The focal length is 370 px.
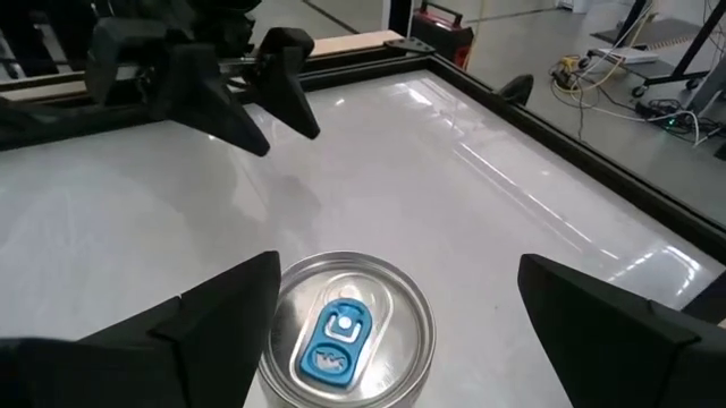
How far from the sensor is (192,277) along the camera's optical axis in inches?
10.94

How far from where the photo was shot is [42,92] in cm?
42.8

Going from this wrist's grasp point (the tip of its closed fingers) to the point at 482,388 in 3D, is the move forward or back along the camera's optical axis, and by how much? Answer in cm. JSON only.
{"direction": "forward", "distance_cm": 12.2}

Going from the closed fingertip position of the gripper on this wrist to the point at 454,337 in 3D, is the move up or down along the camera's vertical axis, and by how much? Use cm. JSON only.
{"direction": "down", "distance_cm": 7.4}

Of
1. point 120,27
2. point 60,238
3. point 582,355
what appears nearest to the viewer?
point 582,355

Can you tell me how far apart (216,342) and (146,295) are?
236 mm

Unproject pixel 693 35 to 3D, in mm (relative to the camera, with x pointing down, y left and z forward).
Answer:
(-1341, -2587, 2887)

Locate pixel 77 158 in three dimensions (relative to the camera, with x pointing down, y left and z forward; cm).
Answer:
(-4.8, 29.2, 36.8)

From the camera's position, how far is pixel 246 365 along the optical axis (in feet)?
0.279

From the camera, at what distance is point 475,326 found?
263 mm

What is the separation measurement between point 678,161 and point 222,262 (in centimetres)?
247.7

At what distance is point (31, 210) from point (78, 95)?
0.175 metres

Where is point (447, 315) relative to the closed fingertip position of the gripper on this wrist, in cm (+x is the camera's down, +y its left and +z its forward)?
(6.2, -4.9, 16.0)

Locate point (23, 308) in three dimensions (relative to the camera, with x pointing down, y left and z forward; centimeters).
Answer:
(7.1, 23.4, 24.8)

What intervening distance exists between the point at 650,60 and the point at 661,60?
0.300ft

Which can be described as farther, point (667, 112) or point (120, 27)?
point (667, 112)

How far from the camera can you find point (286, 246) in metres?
0.308

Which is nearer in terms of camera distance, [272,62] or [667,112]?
[272,62]

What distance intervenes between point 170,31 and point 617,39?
3.684m

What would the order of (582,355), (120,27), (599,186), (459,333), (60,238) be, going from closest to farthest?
(582,355) → (120,27) → (459,333) → (60,238) → (599,186)

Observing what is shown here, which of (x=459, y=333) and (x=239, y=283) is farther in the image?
(x=459, y=333)

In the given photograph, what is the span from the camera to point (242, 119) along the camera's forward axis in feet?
0.826

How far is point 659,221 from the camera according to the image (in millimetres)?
354

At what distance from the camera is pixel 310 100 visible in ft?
1.610

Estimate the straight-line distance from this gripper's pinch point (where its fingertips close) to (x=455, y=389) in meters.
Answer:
0.162

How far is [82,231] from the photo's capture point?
30.1cm

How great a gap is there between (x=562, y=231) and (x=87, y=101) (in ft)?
1.733
